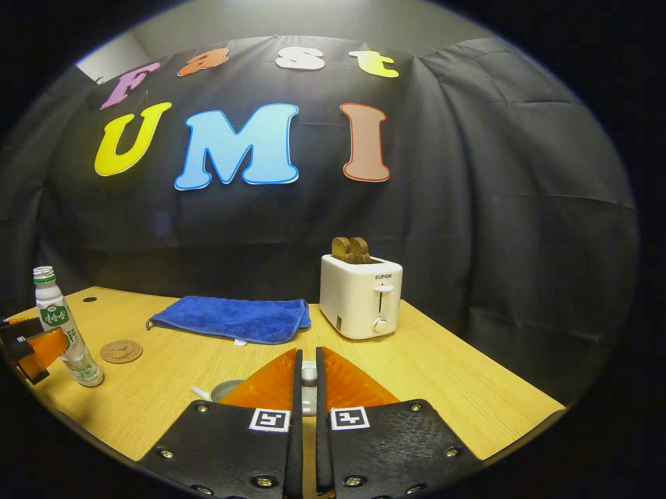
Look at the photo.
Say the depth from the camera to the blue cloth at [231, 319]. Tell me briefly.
Close to 0.417 m.

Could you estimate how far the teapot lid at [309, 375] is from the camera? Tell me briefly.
Approximately 0.102 m.

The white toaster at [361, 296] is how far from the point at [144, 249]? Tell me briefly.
Close to 0.656 m.

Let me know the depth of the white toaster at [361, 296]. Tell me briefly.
0.402 m from the camera.

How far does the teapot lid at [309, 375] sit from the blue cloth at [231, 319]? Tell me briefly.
Somewhere around 0.387 m.

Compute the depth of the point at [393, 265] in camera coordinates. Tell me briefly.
0.434 m.

